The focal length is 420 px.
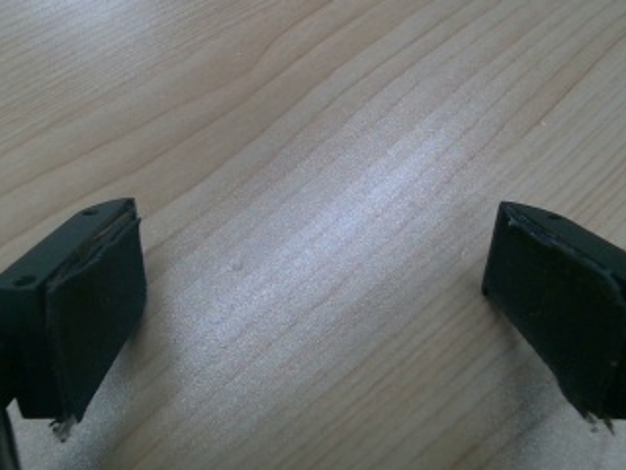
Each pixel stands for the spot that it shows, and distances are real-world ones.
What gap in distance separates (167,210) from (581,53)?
0.143 metres

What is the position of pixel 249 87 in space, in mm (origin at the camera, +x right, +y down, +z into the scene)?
(-20, -45, 129)

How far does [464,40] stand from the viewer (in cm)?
14.4

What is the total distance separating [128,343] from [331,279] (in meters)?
0.051

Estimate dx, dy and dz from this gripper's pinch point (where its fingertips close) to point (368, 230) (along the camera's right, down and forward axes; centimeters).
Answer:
(1.1, -0.8, 0.0)

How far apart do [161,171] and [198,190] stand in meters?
0.012

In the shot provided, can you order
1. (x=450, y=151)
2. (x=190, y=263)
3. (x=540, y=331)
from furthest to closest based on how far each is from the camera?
(x=450, y=151) > (x=190, y=263) > (x=540, y=331)

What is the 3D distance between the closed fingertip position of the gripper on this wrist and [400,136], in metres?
0.044

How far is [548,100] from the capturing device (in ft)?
0.448

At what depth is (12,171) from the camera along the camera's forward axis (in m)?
0.110

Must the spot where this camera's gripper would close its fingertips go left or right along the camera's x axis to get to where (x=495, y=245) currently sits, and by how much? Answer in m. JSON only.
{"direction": "right", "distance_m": 0.036}

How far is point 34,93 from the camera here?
121mm

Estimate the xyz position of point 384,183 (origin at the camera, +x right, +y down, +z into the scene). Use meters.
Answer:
(0.020, -0.014, 0.119)

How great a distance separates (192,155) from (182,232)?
2.3cm

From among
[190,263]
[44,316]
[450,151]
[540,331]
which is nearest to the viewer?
[44,316]

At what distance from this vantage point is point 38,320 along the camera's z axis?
0.192ft

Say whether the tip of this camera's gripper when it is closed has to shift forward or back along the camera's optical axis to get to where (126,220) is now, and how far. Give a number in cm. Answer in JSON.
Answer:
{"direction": "back", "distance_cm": 2.9}

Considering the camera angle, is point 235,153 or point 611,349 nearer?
point 611,349

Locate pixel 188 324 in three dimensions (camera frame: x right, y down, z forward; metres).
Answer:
(-0.030, 0.021, 0.099)

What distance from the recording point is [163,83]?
0.415 feet

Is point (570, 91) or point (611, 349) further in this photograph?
point (570, 91)

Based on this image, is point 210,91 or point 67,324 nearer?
point 67,324

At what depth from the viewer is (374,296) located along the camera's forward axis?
0.106 meters

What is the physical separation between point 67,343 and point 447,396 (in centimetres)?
8.0

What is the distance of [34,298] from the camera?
5.8cm

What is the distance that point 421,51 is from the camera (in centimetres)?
14.0

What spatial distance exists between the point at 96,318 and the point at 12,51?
0.351ft
